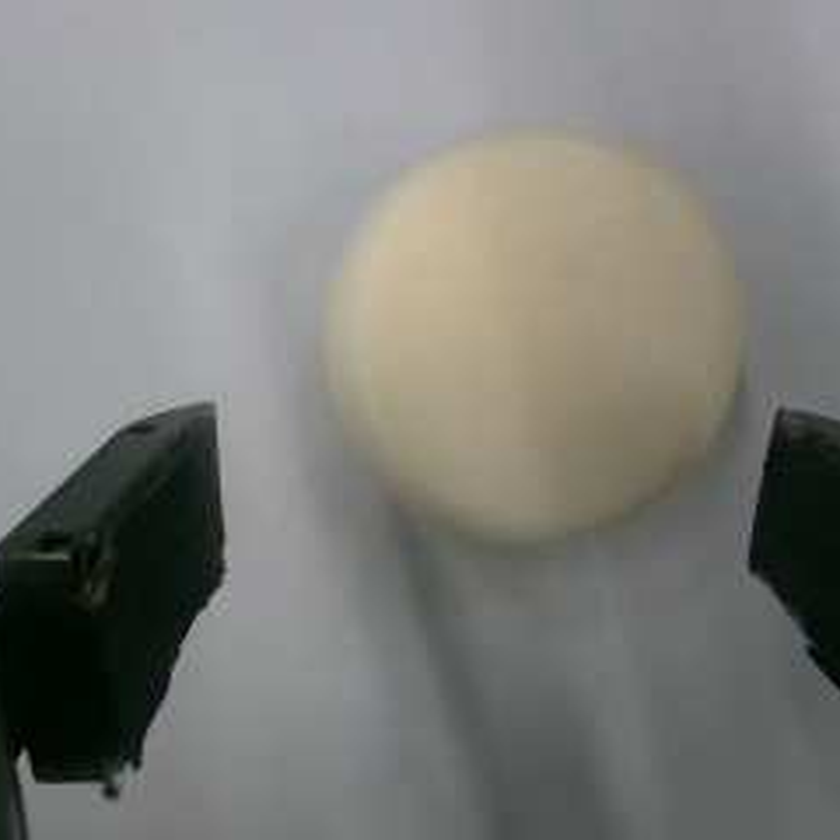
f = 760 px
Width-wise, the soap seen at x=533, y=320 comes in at 0.063 metres.
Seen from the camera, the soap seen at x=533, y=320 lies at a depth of 0.112 metres.
